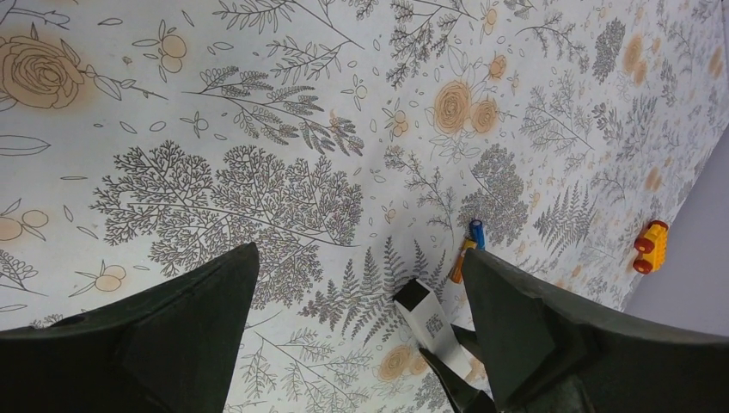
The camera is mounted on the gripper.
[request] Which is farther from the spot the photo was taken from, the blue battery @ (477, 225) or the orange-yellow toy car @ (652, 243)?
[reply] orange-yellow toy car
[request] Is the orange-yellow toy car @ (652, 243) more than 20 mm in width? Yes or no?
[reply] Yes.
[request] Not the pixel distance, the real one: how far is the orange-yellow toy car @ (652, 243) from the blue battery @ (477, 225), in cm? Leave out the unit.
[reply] 49.3
